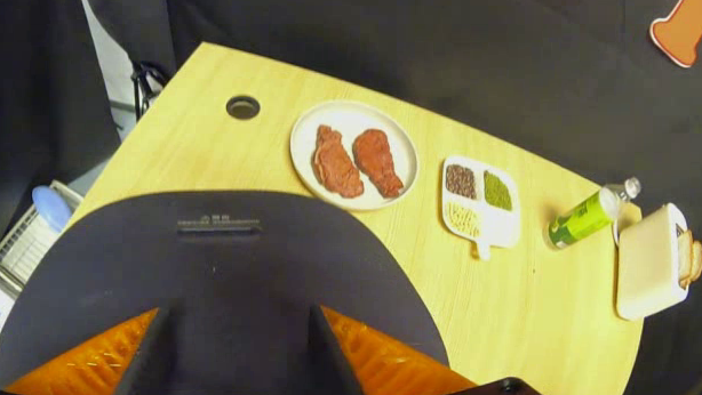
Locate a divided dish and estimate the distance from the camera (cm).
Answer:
[480,203], 58.4 cm

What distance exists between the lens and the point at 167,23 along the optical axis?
0.749 m

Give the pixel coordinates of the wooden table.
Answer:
(529, 321)

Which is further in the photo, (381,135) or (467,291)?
(381,135)

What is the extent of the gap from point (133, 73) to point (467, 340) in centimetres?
111.6

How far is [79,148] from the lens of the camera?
951 millimetres

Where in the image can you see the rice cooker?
(221, 264)

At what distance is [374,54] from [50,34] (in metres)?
0.754

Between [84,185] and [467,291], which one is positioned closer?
[467,291]

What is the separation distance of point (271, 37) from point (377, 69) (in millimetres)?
225

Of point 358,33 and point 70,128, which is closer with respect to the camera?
point 358,33

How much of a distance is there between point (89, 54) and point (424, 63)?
896 mm

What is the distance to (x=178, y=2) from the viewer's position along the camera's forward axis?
25.34 inches

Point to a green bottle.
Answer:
(589, 212)

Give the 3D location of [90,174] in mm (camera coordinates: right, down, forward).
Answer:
(-943, -84, 1090)

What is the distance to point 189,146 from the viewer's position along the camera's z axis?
20.14 inches

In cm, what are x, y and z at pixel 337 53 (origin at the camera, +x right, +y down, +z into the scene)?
(-1.1, -30.8, 64.9)

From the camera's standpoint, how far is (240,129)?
1.817 ft

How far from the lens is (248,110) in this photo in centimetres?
57.9

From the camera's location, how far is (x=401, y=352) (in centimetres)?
11.9

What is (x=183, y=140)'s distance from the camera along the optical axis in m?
0.513

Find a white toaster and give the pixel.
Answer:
(653, 262)
